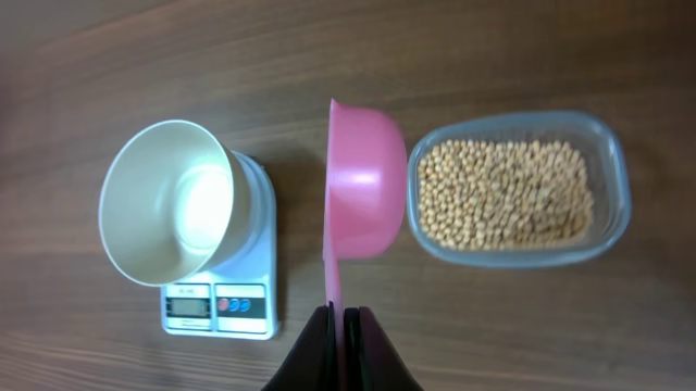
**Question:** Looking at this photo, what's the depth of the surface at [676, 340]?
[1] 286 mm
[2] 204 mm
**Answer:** 1

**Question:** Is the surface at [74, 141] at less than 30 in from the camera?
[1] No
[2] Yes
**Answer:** 2

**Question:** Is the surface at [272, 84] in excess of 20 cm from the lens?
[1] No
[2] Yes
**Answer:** 2

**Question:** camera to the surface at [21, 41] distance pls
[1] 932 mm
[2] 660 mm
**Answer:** 2

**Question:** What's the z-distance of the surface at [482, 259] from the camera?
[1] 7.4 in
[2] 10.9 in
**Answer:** 2

